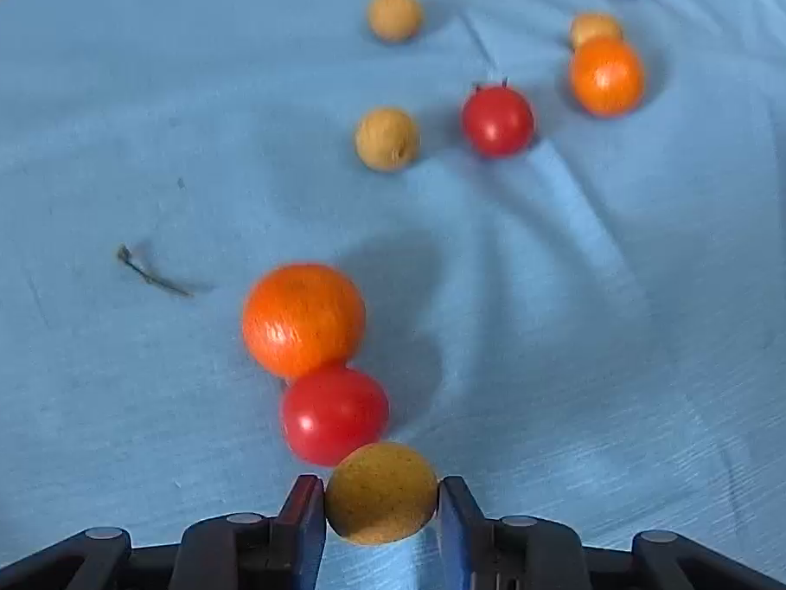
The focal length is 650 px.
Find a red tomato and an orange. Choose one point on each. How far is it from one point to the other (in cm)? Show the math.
Red tomato: pixel (332, 407), depth ≈ 17.4 cm
Orange: pixel (303, 317), depth ≈ 18.3 cm
Difference across the image ≈ 2.6 cm
Depth difference = 18.3 - 17.4 = 0.9 cm
Total distance = √(difference across the image² + depth difference²) = √(2.6² + 0.9²) = 2.8 cm
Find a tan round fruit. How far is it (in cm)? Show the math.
Position in the image: (380, 493)
Edges: (381, 442), (381, 543)
Size in the image = 543 - 442 = 101 px
True size ≈ 2.3 cm
Distance = focal length · true size / size in the image = 650 · 2.3 / 101 = 14.8 cm
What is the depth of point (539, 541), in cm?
9.5
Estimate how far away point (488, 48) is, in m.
0.283
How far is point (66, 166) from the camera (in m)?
0.236
